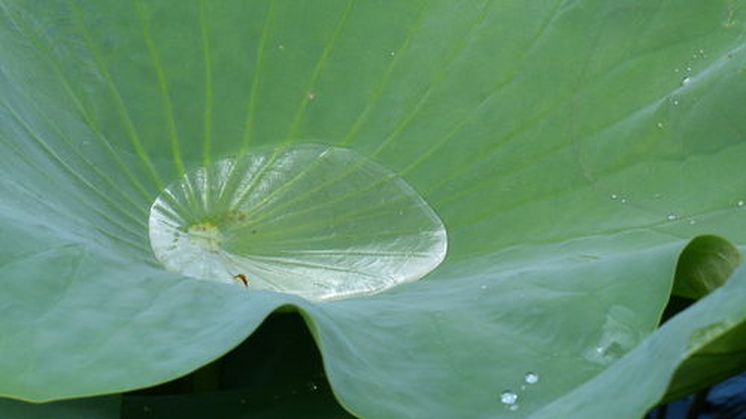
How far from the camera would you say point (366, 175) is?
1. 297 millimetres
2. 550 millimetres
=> 2
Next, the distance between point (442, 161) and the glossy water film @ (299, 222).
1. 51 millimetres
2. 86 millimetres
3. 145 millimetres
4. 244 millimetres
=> 1
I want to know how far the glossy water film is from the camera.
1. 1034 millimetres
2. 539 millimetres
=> 2
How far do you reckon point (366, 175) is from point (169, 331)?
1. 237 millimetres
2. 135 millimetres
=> 2
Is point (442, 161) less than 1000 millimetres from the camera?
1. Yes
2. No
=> 1
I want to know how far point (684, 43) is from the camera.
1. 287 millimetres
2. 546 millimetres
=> 2
